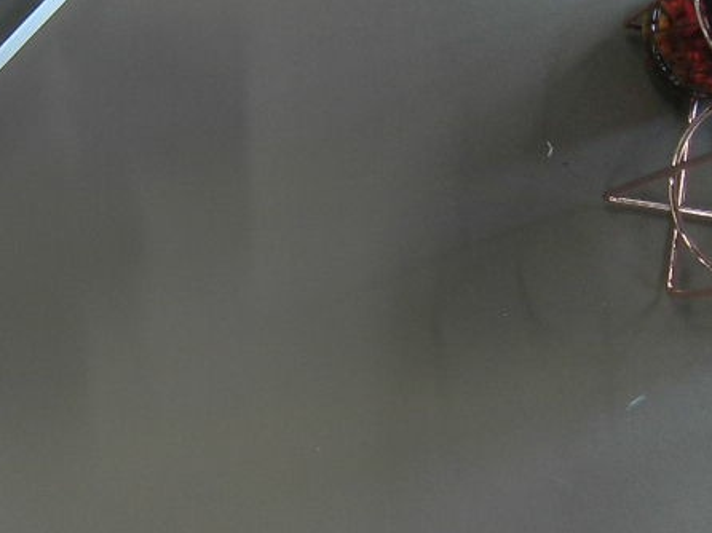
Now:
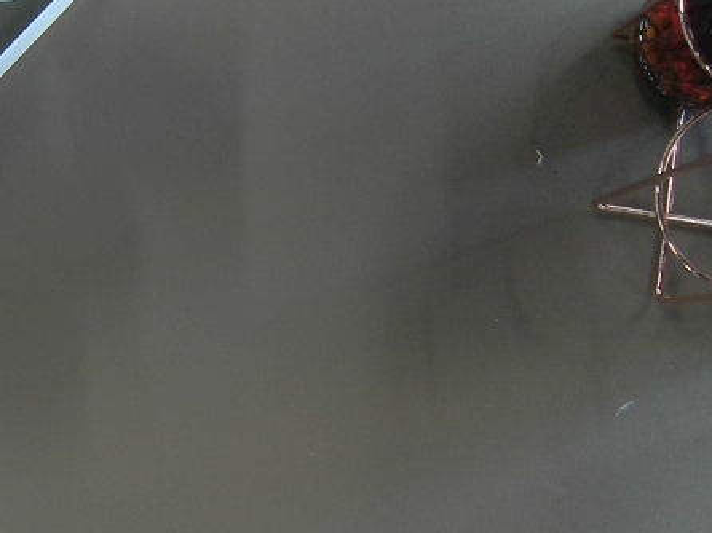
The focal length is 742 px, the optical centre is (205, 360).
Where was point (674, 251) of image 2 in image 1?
[688, 244]
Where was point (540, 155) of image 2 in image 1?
[550, 147]
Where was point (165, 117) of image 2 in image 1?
[170, 107]
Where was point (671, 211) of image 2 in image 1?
[683, 204]
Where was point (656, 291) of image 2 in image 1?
[668, 285]
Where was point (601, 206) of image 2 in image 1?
[612, 199]
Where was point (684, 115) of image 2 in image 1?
[696, 107]
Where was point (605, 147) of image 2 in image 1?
[617, 139]
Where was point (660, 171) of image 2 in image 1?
[673, 163]
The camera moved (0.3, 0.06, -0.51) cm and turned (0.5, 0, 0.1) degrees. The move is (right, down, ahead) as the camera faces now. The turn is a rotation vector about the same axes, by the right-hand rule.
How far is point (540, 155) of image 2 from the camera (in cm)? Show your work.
Same point in image 1: (550, 147)
Lens distortion: small
With the camera's turn undone = (550, 147) rotated by (-0.5, 0, -0.1) degrees = (549, 153)
Shift in x = 549 − 540 = 9 px, too small to triangulate
Estimated depth ≈ 38.6 cm
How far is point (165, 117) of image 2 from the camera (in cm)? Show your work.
Same point in image 1: (170, 107)
Lens distortion: small
With the camera's turn undone = (170, 107) rotated by (-0.5, 0, -0.1) degrees = (170, 114)
Shift in x = 170 − 165 = 5 px, too small to triangulate
Estimated depth ≈ 37.9 cm
